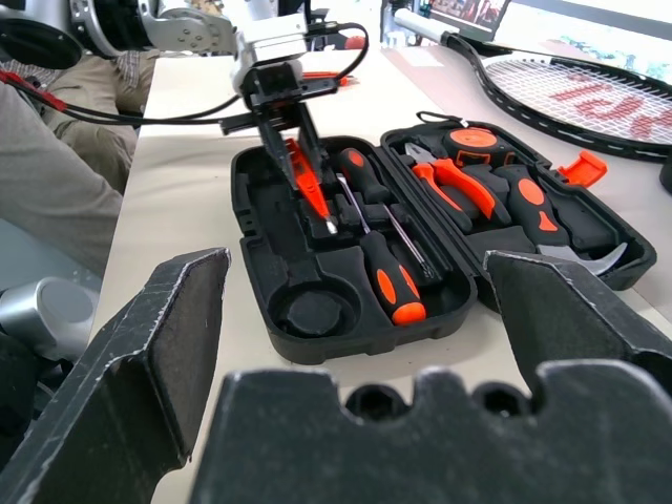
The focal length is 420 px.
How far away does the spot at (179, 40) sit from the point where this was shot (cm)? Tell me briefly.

Seen from the camera, the spot at (179, 40) lies at a depth of 36.5 cm.

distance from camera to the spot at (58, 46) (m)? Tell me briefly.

From the viewpoint of this photo, the spot at (58, 46) is 0.347 m away.

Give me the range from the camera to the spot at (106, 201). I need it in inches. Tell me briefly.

In camera coordinates, the spot at (106, 201) has a depth of 31.4 in.

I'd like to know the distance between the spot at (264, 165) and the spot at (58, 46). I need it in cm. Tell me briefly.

The distance separating the spot at (264, 165) and the spot at (58, 46) is roughly 19.5 cm.

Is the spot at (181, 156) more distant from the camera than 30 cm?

yes

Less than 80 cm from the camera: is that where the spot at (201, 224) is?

yes

